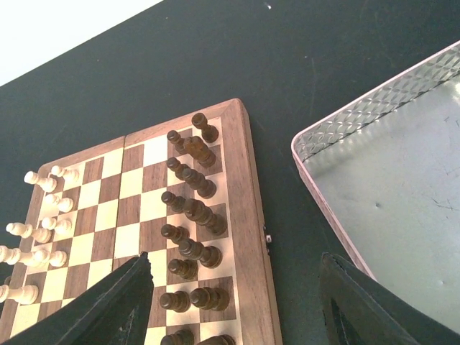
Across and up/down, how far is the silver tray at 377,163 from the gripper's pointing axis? The in-plane displacement from the gripper axis to the silver tray at 377,163 amounts to 4.7 inches to the right and 0.9 inches down.
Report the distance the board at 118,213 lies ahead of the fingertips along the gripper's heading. In the gripper's forward direction, the gap from the tips to the board at 118,213 measures 6.5 inches.
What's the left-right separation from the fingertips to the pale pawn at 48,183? The left/right gap between the gripper fingers and the pale pawn at 48,183 measures 8.7 inches to the left.
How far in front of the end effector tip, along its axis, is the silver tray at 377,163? Only counting the approach direction, the silver tray at 377,163 is forward of the fingertip plane by 5.6 inches.
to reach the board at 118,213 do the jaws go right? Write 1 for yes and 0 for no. 0
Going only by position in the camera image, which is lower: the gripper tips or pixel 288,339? In the camera image, pixel 288,339 appears lower than the gripper tips.
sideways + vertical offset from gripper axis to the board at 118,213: Aligning the claw with the board at 118,213 in the gripper's own frame takes 4.6 inches to the left and 3.5 inches down.
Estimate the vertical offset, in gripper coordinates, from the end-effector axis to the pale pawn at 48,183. The up/down offset of the pale pawn at 48,183 from the tool axis, in the gripper's own frame, is 3.4 inches down.
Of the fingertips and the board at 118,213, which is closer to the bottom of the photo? The fingertips are closer to the bottom edge than the board at 118,213.
